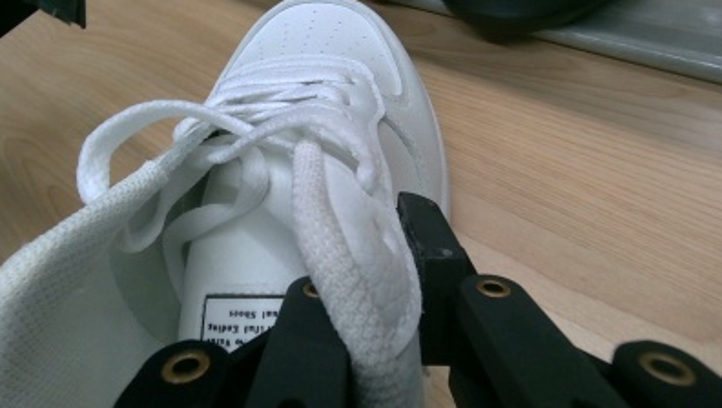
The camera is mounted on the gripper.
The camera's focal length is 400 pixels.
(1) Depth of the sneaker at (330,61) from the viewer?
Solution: 5.5 in
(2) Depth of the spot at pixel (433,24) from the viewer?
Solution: 9.9 in
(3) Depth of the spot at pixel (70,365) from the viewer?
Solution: 2.8 in
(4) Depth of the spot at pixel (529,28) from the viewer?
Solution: 7.9 in
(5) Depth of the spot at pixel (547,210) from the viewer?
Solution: 6.8 in
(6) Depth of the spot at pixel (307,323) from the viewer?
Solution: 2.6 in
